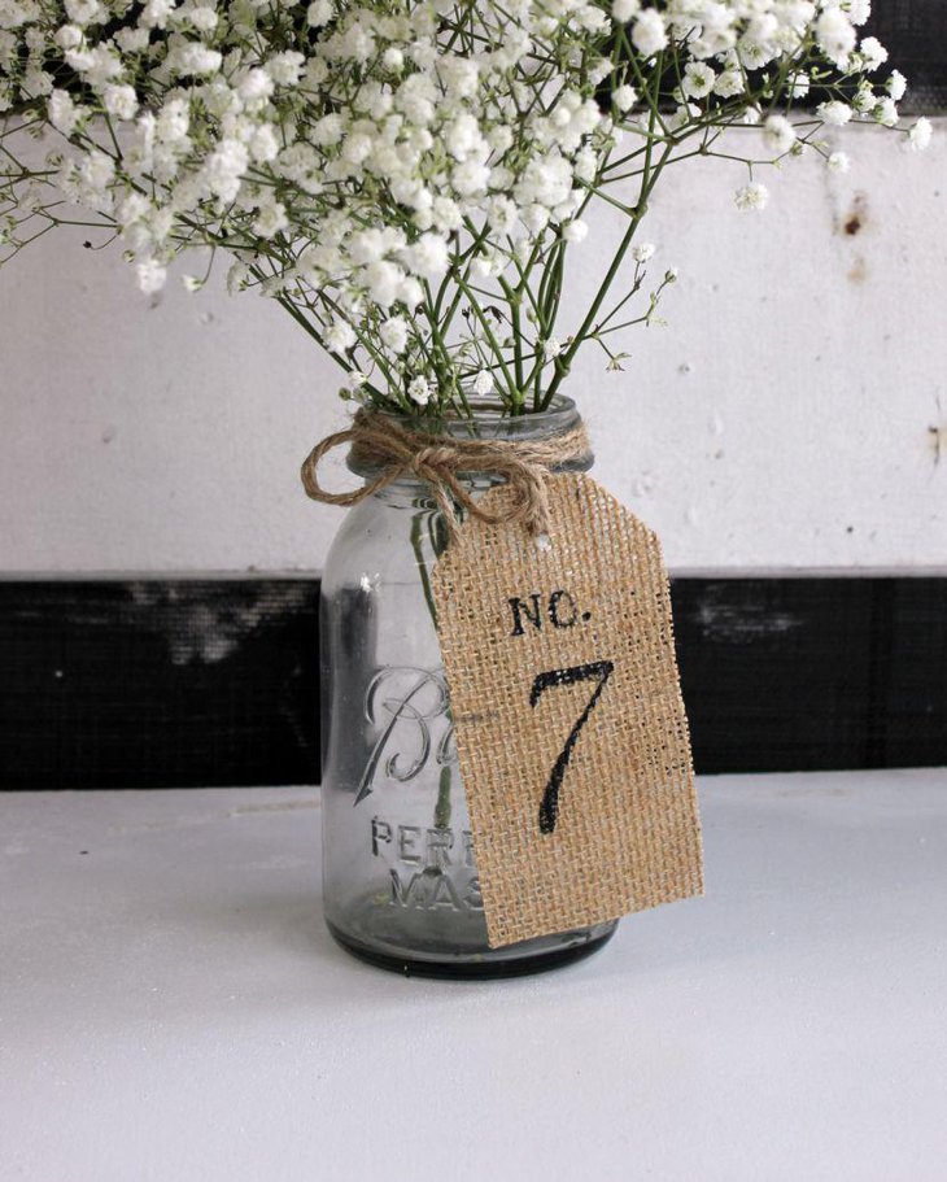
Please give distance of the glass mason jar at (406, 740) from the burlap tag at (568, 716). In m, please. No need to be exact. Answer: 0.06
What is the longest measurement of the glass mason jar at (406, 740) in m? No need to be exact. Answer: 0.17
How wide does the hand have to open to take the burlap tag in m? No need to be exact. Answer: 0.07
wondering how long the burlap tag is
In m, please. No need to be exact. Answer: 0.13
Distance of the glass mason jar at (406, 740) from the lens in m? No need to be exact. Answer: 0.69
